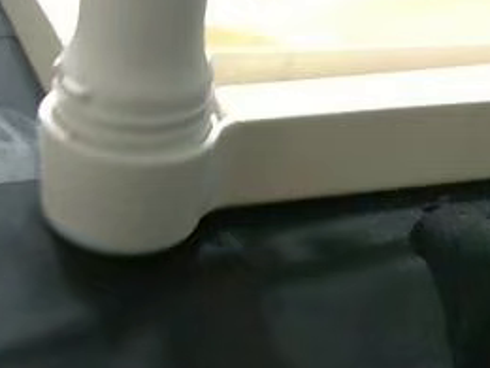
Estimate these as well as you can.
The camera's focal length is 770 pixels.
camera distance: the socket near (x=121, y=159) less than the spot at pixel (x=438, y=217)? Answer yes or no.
No
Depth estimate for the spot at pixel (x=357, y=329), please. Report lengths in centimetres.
Roughly 20.6 cm.
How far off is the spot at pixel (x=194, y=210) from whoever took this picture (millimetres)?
Approximately 220 mm.
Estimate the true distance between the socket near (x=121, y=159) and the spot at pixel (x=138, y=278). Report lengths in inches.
Roughly 1.3 in in a straight line.
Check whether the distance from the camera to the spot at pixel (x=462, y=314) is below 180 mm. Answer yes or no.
Yes
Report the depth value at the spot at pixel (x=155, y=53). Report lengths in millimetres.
The camera is 193 mm from the spot at pixel (x=155, y=53).
